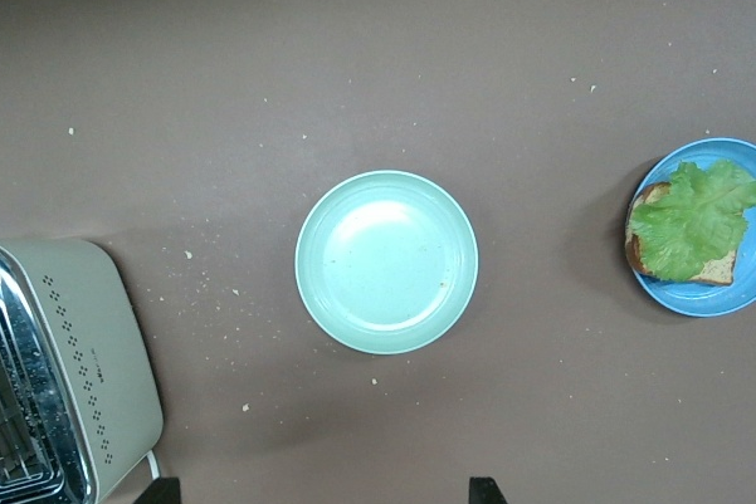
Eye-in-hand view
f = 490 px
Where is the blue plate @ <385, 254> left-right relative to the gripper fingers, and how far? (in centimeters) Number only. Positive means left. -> -4.1
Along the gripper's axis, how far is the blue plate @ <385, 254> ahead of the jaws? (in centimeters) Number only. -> 38.8
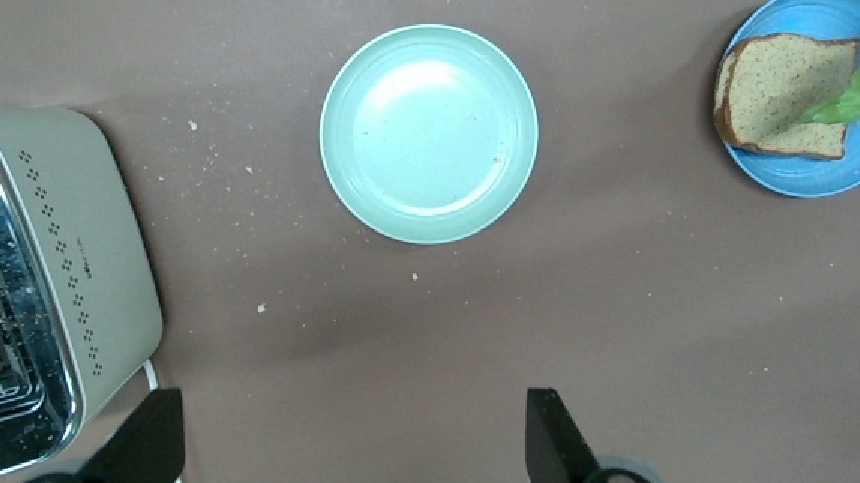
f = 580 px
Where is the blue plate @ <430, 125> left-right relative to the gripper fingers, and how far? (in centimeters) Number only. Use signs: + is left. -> -4.4
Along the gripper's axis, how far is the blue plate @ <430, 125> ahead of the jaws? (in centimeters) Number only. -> 38.7
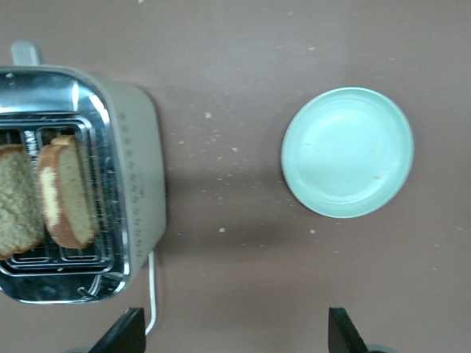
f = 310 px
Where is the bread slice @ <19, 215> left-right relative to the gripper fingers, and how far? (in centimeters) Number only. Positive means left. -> +23.0
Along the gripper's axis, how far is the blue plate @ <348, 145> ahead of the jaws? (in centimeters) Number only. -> 33.4
